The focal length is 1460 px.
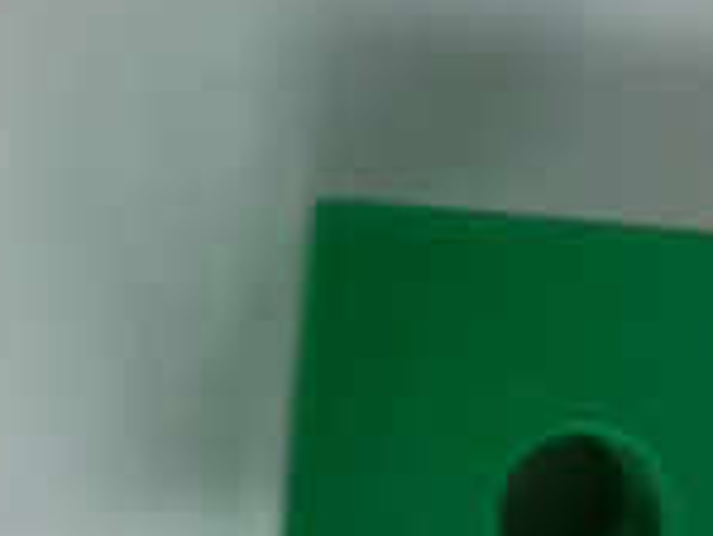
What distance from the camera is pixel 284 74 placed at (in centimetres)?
17.8

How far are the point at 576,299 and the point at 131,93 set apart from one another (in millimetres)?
148

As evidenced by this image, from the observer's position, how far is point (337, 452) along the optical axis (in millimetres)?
148

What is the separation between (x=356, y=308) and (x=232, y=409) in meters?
0.107

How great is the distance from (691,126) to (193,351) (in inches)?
2.62

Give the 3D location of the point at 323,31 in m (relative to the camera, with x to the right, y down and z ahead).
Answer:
(-0.004, -0.029, 0.178)

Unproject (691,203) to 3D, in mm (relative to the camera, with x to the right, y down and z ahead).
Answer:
(41, -8, 182)

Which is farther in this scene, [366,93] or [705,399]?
[366,93]

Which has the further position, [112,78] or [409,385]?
[112,78]

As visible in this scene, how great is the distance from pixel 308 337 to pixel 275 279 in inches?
1.21

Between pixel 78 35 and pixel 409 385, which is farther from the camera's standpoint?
pixel 78 35

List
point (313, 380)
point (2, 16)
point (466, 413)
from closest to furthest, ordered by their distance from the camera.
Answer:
1. point (466, 413)
2. point (313, 380)
3. point (2, 16)

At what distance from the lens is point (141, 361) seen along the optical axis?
177mm

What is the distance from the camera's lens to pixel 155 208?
177 millimetres

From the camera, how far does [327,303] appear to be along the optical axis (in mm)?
147

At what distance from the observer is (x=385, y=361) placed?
62 millimetres

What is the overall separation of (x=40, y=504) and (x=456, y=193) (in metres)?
0.063

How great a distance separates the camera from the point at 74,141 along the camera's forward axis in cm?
17.6

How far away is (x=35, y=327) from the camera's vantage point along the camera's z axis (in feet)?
0.578

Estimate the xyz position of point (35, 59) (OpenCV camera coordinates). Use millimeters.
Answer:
(-39, -25, 176)

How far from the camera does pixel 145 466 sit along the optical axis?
0.177 m

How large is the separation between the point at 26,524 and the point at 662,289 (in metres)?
0.139

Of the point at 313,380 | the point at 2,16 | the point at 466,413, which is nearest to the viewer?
the point at 466,413
